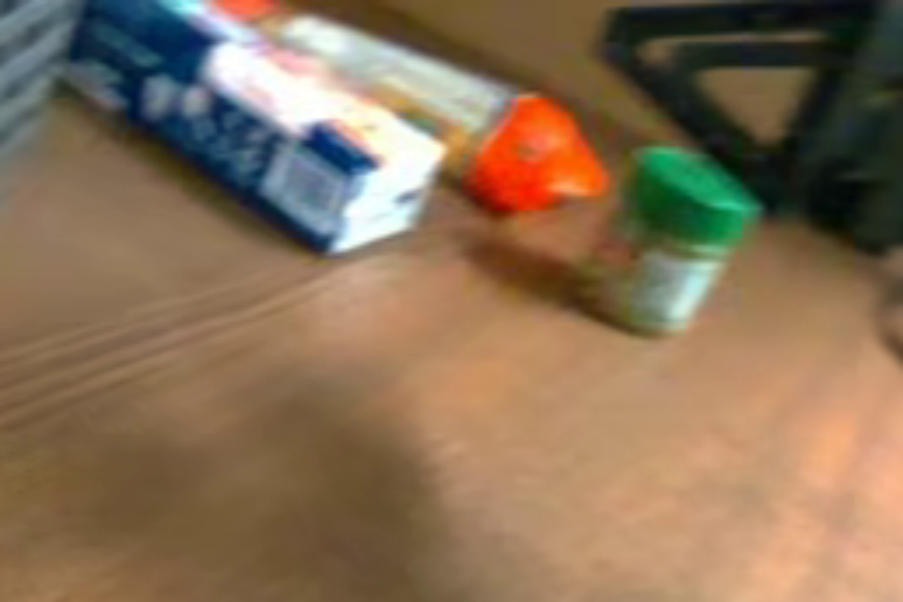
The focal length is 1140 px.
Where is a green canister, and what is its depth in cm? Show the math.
Position in the image: (687, 215)
Endpoints: (617, 214), (714, 275)
Apparent size = sqrt((714 - 617)**2 + (275 - 214)**2) = 115 px
Real size ~ 6.1 cm
Distance from the camera = focal length * real size / apparent size = 1140 * 6.1 / 115 = 60.5 cm
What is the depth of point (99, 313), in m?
0.47
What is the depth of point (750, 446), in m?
0.57
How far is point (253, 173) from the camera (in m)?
0.59
